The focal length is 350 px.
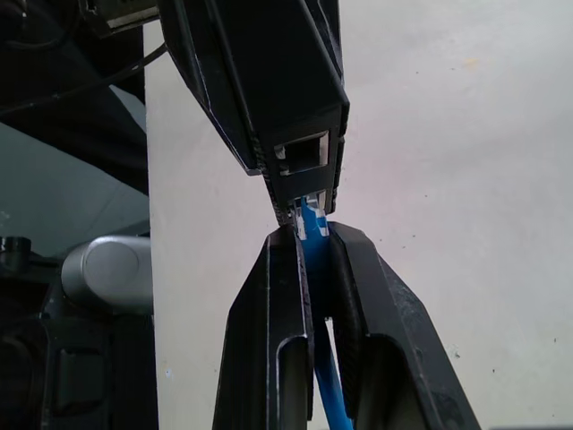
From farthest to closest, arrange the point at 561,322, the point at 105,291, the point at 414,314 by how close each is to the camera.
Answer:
1. the point at 105,291
2. the point at 561,322
3. the point at 414,314

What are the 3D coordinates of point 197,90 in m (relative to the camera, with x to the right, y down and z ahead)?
(-0.019, -0.028, 0.078)

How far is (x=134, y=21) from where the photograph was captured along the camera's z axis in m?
0.111

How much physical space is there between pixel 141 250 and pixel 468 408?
39.1 cm

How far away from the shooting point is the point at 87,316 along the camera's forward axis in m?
0.385

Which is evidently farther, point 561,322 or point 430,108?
point 430,108

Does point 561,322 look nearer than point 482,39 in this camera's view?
Yes

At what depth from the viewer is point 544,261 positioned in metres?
0.184

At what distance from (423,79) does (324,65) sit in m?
0.214

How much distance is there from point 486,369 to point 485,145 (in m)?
0.130

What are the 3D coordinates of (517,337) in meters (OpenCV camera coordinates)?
(0.117, 0.061, 0.174)

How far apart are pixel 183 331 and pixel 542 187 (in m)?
0.221

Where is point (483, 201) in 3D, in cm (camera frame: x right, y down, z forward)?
(11.8, -0.8, 20.5)

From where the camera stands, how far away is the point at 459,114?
231 millimetres

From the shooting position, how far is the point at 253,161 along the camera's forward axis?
3.26 inches

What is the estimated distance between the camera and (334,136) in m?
0.078

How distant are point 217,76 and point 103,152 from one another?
2.790ft

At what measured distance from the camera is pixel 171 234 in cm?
23.3

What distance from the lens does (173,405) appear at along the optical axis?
0.189m

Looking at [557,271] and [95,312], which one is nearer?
[557,271]

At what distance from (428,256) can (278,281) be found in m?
0.158

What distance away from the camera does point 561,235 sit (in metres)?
0.187

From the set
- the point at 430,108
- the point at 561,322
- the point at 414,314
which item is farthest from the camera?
the point at 430,108
